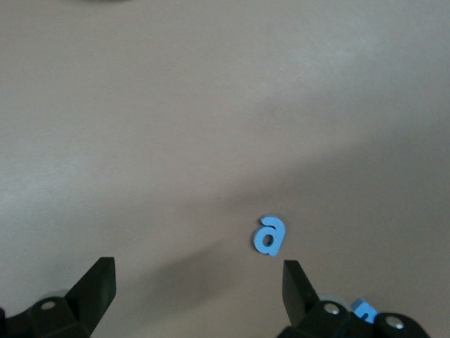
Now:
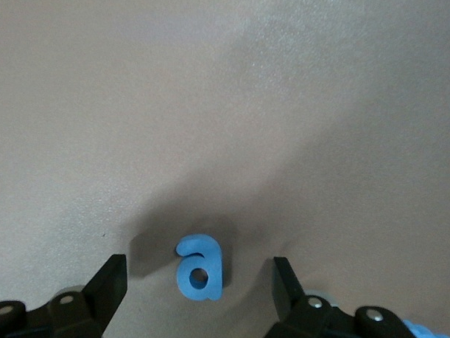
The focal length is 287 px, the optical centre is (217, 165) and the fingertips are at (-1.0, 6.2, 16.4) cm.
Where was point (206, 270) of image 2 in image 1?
[273, 237]
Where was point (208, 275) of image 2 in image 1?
[273, 240]
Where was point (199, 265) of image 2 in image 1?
[271, 233]
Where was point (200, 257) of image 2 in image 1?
[273, 228]
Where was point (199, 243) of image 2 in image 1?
[275, 220]
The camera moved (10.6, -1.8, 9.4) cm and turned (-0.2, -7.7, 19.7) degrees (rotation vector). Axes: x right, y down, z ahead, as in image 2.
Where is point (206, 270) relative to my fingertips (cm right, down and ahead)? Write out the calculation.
Same point in image 1: (273, 237)
Lens distortion: small
With the camera's turn undone = (273, 237) rotated by (0.2, 7.7, -19.7) degrees = (336, 208)
Shift in x = 336 − 206 = 130 px
Pixels from centre = 336 − 217 = 119 px
Depth = (focal length × move right − pixels from centre × move ahead) ÷ shift = (287 × 10.6 − 119 × 9.4) ÷ 130 = (3042.2 − 1118.6) ÷ 130 = 1923.6 ÷ 130 = 14.8 cm
Right of the camera = (x − centre x) × depth ÷ focal length = (206 − 217) × 14.8 ÷ 287 = -0.6 cm
Down from the camera = (y − centre y) × depth ÷ focal length = (270 − 165) × 14.8 ÷ 287 = 5.4 cm
Offset = (right, down, depth) − fingertips = (-0.6, 5.4, 14.8) − (-1.0, 6.2, 16.4) = (0.4, -0.8, -1.6) cm
Would the fingertips close on that exact spot? yes
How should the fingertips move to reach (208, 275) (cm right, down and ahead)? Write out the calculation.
Same point in image 1: (273, 240)
Lens distortion: small
With the camera's turn undone = (273, 240) rotated by (0.2, 7.7, -19.7) degrees = (337, 211)
Shift in x = 337 − 208 = 129 px
Pixels from centre = 337 − 217 = 120 px
Depth = (focal length × move right − pixels from centre × move ahead) ÷ shift = (287 × 10.6 − 120 × 9.4) ÷ 129 = (3042.2 − 1128) ÷ 129 = 1914.2 ÷ 129 = 14.8 cm
Right of the camera = (x − centre x) × depth ÷ focal length = (208 − 217) × 14.8 ÷ 287 = -0.5 cm
Down from the camera = (y − centre y) × depth ÷ focal length = (275 − 165) × 14.8 ÷ 287 = 5.7 cm
Offset = (right, down, depth) − fingertips = (-0.5, 5.7, 14.8) − (-1.0, 6.2, 16.4) = (0.5, -0.5, -1.6) cm
Would the fingertips close on that exact spot? yes
